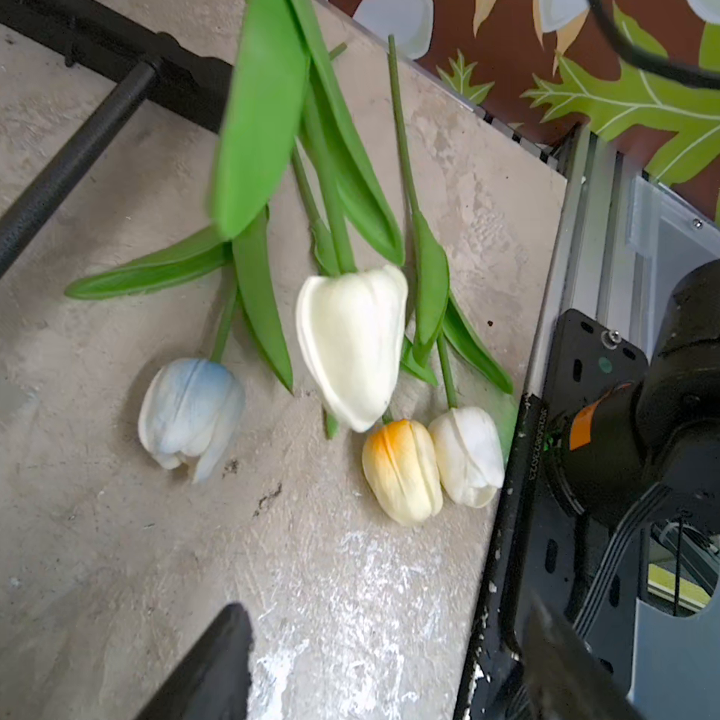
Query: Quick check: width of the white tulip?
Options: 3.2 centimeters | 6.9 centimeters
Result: 3.2 centimeters
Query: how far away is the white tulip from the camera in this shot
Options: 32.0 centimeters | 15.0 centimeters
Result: 15.0 centimeters
